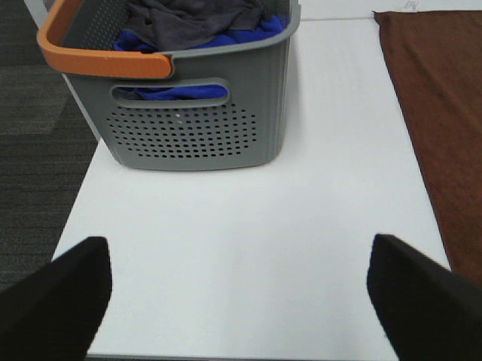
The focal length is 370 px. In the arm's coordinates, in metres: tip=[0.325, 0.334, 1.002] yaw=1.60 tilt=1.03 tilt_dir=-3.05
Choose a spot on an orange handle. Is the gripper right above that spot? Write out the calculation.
Orange handle: at (90, 57)
Going straight down, the gripper lands: below the image
Gap right in the image ≈ -0.144 m
Gap up in the image ≈ 0.241 m
Image right, in the arm's axes = (cos(yaw), sin(yaw)) = (cos(1.60), sin(1.60)) = (-0.029, 1.000)
Image up, in the arm's axes = (-sin(yaw), cos(yaw)) = (-1.000, -0.029)
Move = gap right · image right + gap up · image up = -0.144 · (-0.029, 1.000) + 0.241 · (-1.000, -0.029) = (-0.237, -0.151) m
New position = tip + move = (0.325, 0.334) + (-0.237, -0.151) = (0.088, 0.183) m
Distance to move = √((-0.237)² + (-0.151)²) = 0.281 m
Lined up (within 0.02 m)? 0.281 ≥ 0.02, so no
